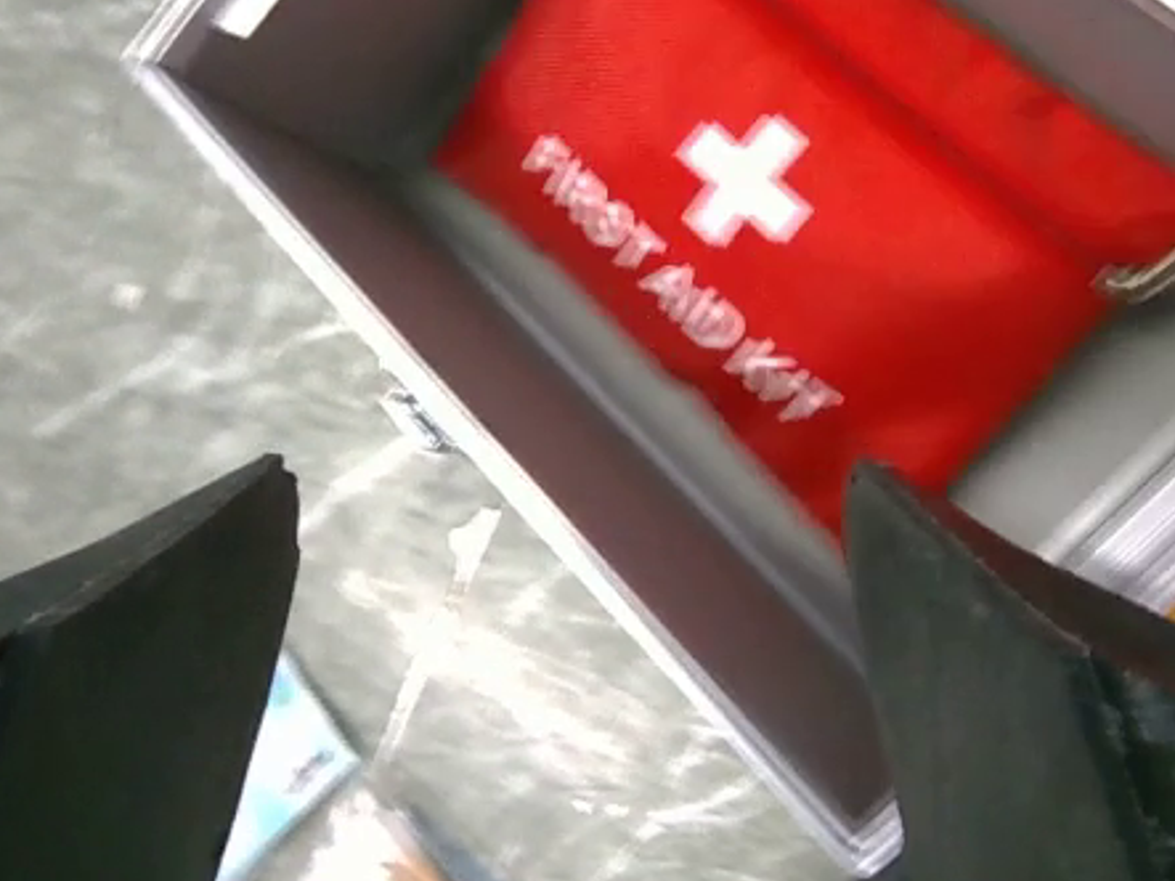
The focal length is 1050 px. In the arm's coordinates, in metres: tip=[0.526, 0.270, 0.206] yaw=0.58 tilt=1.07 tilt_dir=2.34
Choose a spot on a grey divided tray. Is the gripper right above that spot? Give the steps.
Grey divided tray: at (311, 51)
Spot straight below the gripper: (791, 505)
Offset right in the image ≈ -0.114 m
Offset up in the image ≈ 0.125 m
Image right, in the arm's axes = (cos(yaw), sin(yaw)) = (cos(0.58), sin(0.58)) = (0.836, 0.548)
Image up, in the arm's axes = (-sin(yaw), cos(yaw)) = (-0.548, 0.836)
Move = offset right × image right + offset up × image up = -0.114 × (0.836, 0.548) + 0.125 × (-0.548, 0.836) = (-0.164, 0.042) m
New position = tip + move = (0.526, 0.270) + (-0.164, 0.042) = (0.362, 0.312) m
Length of the move = √((-0.164)² + 0.042²) = 0.169 m
Lined up (within 0.02 m)? 0.169 ≥ 0.02, so no
